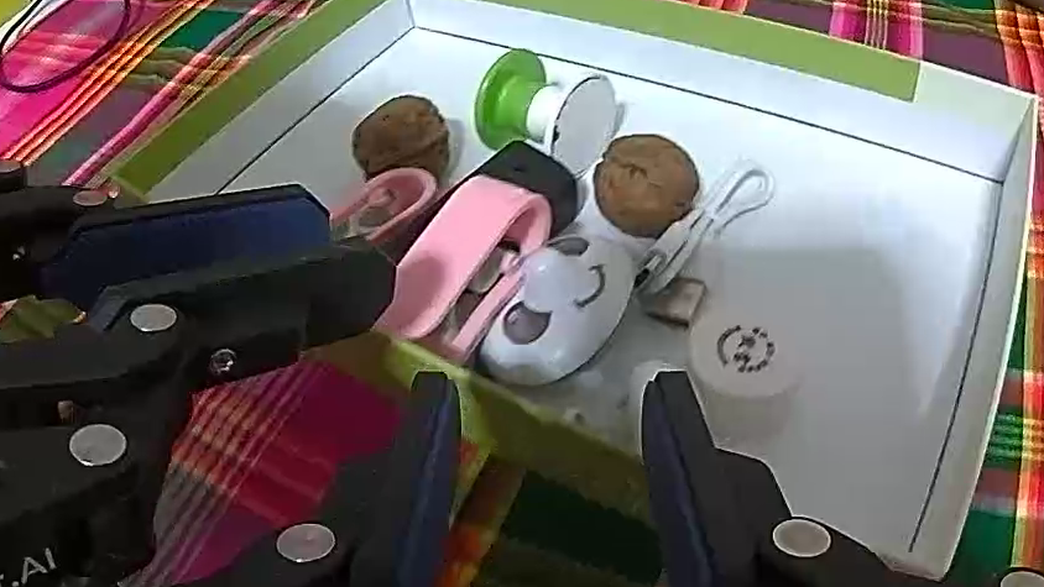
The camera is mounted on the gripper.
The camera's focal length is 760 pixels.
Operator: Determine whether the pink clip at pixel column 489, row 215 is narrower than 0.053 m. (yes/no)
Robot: yes
